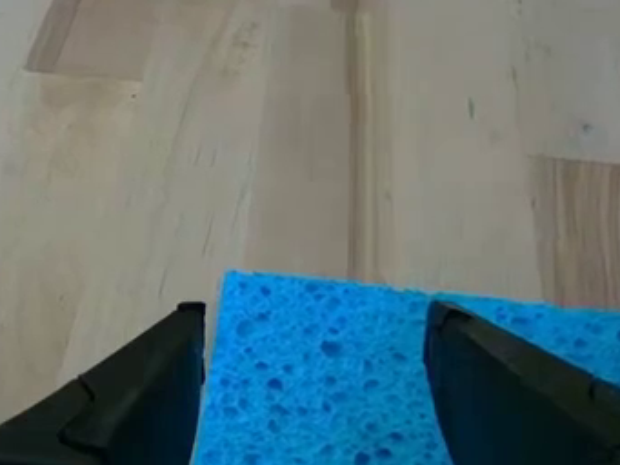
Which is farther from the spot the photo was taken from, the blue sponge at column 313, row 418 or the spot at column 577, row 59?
The spot at column 577, row 59.

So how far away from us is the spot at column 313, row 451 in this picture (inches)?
~5.3 inches.

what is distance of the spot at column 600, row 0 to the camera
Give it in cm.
~24.2 centimeters.

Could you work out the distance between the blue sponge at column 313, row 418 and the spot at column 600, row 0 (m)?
~0.207 meters.

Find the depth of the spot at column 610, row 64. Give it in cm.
~22.3 centimeters.

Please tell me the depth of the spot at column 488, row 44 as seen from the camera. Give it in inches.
~8.8 inches.

